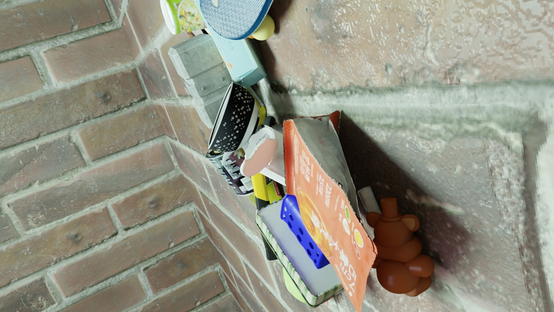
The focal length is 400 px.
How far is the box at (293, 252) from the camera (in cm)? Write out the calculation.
Edge pixels: (266, 206), (329, 299)
Physical size ≈ 20.5 cm
Size in pixels = √((329 − 266)² + (299 − 206)²) = 112 px
Distance = focal length × physical size / size in pixels = 400 × 20.5 / 112 = 73.2 cm
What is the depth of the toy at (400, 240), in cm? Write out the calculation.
Edge pixels: (381, 198), (414, 296)
Physical size ≈ 13.1 cm
Size in pixels = √((414 − 381)² + (296 − 198)²) = 103 px
Distance = focal length × physical size / size in pixels = 400 × 13.1 / 103 = 50.9 cm
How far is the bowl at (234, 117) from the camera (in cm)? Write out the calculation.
Edge pixels: (245, 87), (221, 152)
Physical size ≈ 11.9 cm
Size in pixels = √((245 − 221)² + (152 − 87)²) = 69 px
Distance = focal length × physical size / size in pixels = 400 × 11.9 / 69 = 69.0 cm
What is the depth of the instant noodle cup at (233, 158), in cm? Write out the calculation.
Edge pixels: (211, 163), (277, 131)
Physical size ≈ 15.7 cm
Size in pixels = √((277 − 211)² + (163 − 131)²) = 73 px
Distance = focal length × physical size / size in pixels = 400 × 15.7 / 73 = 86.0 cm
